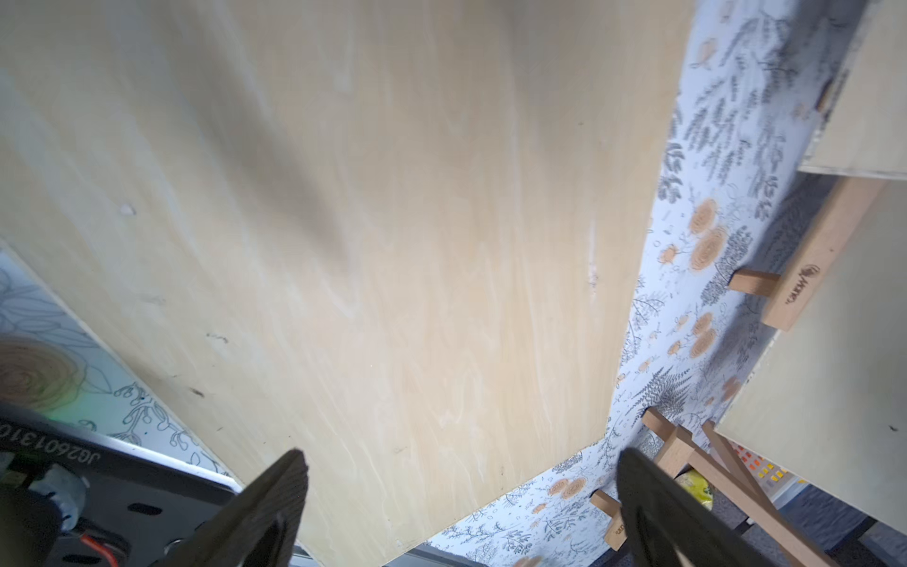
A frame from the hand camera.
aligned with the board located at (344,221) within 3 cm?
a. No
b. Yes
a. No
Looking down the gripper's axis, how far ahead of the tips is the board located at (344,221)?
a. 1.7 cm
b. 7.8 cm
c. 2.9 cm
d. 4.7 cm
b. 7.8 cm
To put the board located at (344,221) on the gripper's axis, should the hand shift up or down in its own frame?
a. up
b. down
a. up
